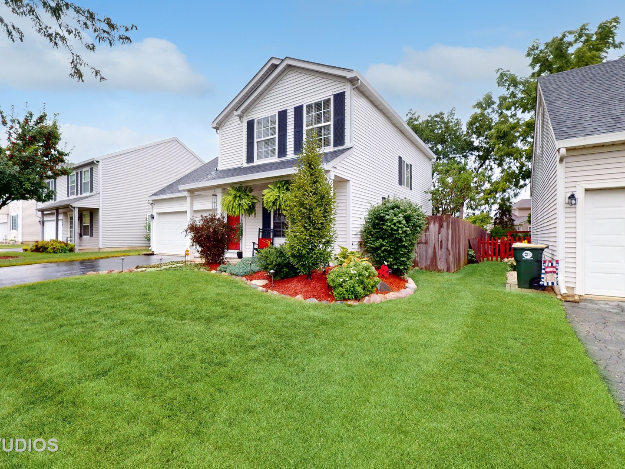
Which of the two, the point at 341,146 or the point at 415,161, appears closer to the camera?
the point at 341,146

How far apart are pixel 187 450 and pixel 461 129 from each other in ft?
95.7

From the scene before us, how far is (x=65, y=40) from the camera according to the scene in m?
4.54

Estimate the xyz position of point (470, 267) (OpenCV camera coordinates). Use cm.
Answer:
(592, 123, 1238)

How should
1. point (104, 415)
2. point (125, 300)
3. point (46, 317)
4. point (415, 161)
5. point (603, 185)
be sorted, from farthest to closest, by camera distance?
point (415, 161) → point (603, 185) → point (125, 300) → point (46, 317) → point (104, 415)

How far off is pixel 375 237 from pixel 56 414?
7385 millimetres

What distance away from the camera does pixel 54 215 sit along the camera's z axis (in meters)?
22.3

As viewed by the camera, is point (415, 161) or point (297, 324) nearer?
point (297, 324)

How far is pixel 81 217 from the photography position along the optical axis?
19.7m

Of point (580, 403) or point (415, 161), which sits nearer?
point (580, 403)

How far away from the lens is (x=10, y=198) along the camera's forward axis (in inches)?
535

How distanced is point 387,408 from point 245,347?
6.02 ft

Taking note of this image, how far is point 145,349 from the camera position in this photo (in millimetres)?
3618

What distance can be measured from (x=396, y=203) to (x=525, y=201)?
4580 centimetres

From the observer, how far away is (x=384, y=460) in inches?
83.8

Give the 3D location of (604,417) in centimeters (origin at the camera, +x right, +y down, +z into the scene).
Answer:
(235, 148, 273)

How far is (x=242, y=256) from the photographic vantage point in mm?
10978

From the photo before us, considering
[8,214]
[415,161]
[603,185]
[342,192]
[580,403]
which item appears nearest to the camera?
[580,403]

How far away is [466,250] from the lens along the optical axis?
1346cm

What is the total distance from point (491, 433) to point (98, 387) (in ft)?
11.0

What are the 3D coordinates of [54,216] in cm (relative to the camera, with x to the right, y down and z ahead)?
(-1953, -140, 2223)

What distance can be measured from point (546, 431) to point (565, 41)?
902 inches

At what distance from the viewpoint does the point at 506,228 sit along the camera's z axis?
2337cm
